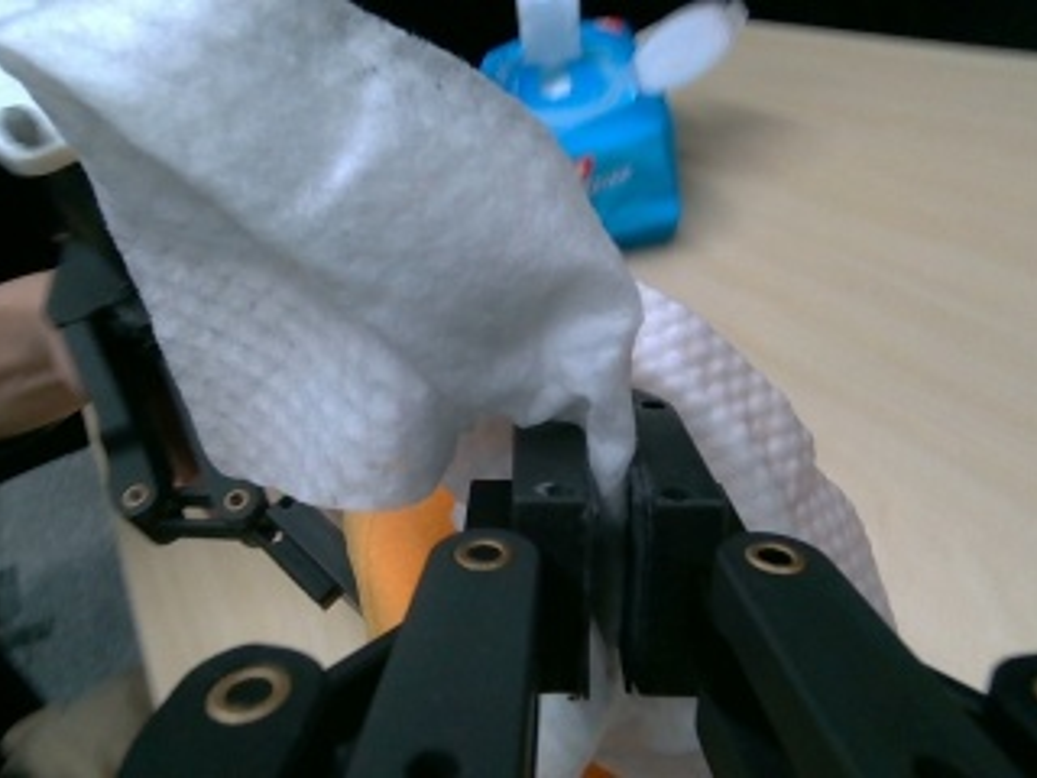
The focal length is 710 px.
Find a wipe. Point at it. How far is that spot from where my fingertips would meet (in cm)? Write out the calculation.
Where the fingertips would meet: pixel (574, 430), depth ≈ 11.2 cm
Wipe: pixel (374, 257), depth ≈ 7.9 cm
Forward = object depth − fingertip depth = 7.9 − 11.2 = -3.3 cm
Right of the fingertips ≈ -2.5 cm
Down from the fingertips ≈ -2.1 cm
Straight-line distance = √(forward² + right² + down²) = √((-3.3)² + (-2.5)² + (-2.1)²) = 4.6 cm
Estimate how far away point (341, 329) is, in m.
0.087
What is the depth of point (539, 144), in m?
0.085
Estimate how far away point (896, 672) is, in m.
0.053
